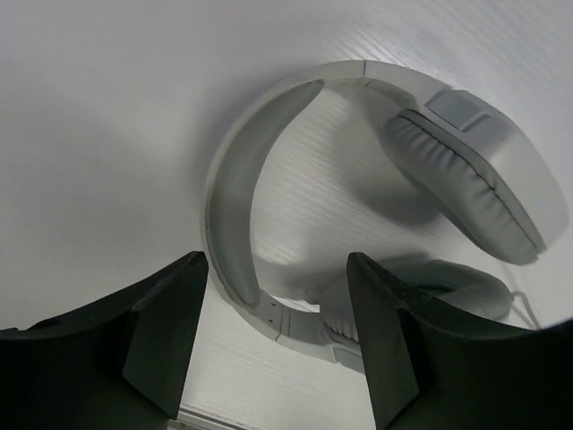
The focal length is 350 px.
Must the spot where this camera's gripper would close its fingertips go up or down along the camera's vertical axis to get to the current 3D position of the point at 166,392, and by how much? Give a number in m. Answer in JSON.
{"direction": "down", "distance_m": 0.034}

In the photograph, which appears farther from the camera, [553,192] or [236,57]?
[236,57]

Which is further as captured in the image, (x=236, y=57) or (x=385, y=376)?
(x=236, y=57)

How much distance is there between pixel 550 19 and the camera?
22.5 centimetres

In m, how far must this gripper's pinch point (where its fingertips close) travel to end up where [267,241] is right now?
0.11

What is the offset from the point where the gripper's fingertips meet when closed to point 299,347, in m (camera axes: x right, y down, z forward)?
(0.013, 0.068, 0.082)

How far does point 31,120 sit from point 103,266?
0.345 feet

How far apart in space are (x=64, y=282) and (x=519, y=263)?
0.30 meters

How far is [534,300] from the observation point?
301 millimetres

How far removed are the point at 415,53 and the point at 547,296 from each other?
237 mm

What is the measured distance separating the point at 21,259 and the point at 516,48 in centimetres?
36.7

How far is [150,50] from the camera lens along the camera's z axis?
20.9 cm

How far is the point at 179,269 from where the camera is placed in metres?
0.12

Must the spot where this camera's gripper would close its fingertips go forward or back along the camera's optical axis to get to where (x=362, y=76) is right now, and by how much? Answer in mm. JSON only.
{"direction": "forward", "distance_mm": 38}

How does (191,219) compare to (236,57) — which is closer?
(236,57)

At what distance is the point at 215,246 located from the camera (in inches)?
8.48

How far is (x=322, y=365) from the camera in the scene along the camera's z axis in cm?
30.2

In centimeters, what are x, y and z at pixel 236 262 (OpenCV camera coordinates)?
(-3.3, 2.7, 22.4)

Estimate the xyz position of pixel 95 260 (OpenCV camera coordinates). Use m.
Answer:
(-0.139, 0.029, 0.250)

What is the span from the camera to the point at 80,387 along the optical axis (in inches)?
2.46

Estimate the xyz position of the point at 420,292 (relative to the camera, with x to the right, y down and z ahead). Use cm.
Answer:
(3.7, 2.0, 9.7)

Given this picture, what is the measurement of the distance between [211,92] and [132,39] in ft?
0.18

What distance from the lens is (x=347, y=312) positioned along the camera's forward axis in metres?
0.22

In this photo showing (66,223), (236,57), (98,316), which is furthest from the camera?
(66,223)

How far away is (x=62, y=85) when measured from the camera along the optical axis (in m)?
0.21

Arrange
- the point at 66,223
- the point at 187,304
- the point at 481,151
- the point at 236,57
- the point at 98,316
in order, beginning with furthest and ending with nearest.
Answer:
the point at 66,223 → the point at 236,57 → the point at 481,151 → the point at 187,304 → the point at 98,316

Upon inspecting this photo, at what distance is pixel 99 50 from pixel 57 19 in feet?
0.08
